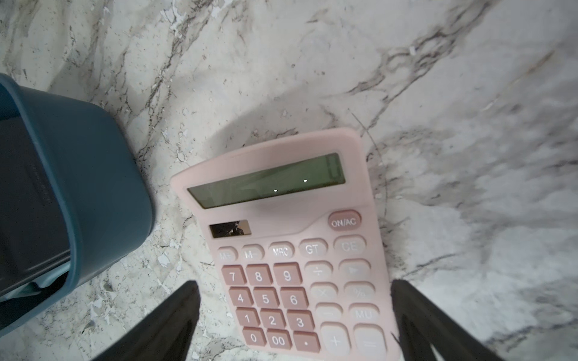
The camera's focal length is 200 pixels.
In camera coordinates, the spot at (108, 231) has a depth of 0.157 metres.
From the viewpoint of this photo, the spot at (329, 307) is 0.122 metres away.
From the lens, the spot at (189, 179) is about 0.123 metres away.
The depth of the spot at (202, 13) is 0.156 metres.
